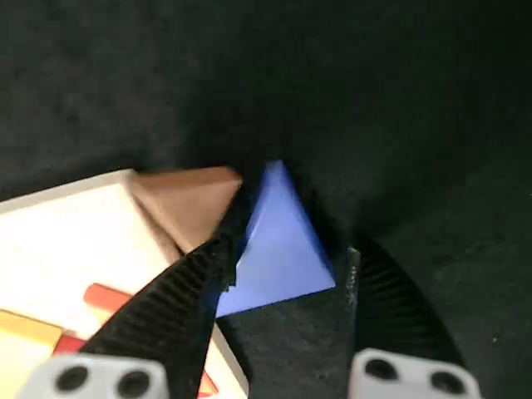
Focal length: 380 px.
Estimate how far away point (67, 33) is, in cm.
9.3
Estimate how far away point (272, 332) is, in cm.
15.4
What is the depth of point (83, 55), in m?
0.095
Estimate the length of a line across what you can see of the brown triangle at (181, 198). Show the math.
Physical size ≈ 2.6 cm
Opposite edges: (155, 222), (216, 167)
Apparent size = √((216 − 155)² + (222 − 167)²) = 82 px
